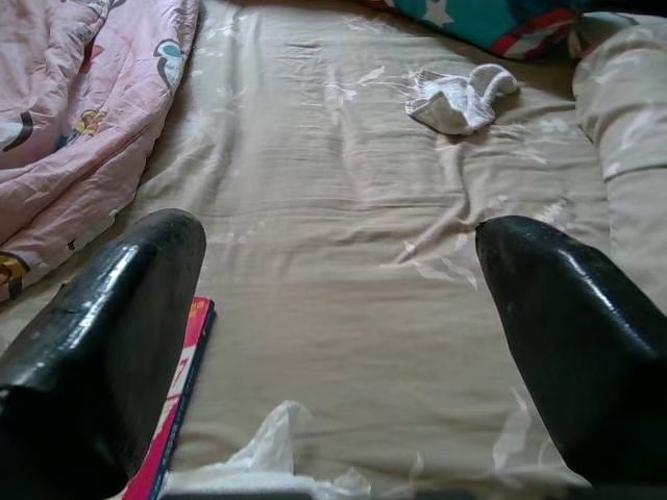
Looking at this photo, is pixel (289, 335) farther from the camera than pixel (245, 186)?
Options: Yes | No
No

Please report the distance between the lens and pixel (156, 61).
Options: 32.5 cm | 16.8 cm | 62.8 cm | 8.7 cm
62.8 cm

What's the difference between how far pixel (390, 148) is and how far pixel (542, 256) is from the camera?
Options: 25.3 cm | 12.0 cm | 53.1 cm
53.1 cm

